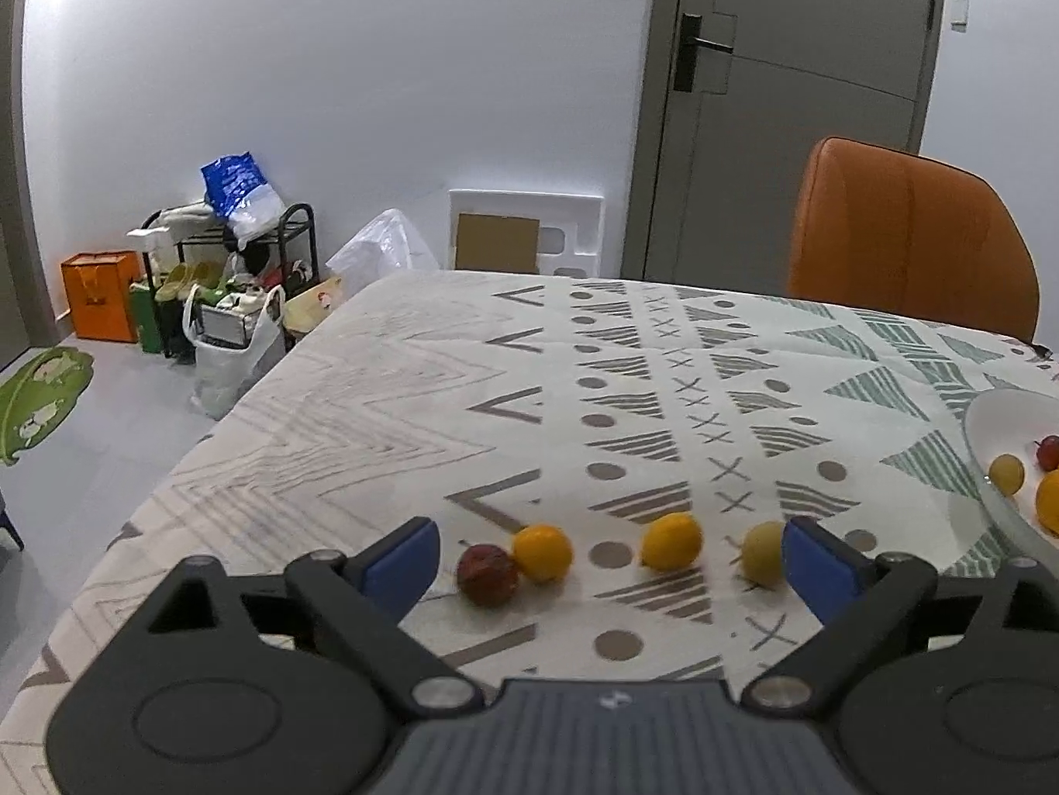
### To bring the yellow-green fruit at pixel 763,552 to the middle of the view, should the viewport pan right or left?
Right

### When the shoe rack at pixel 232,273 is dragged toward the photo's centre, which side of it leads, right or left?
Right

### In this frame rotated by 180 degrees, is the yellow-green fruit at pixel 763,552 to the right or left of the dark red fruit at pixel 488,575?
Left

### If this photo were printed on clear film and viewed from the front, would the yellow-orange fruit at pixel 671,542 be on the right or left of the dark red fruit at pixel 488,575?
Right

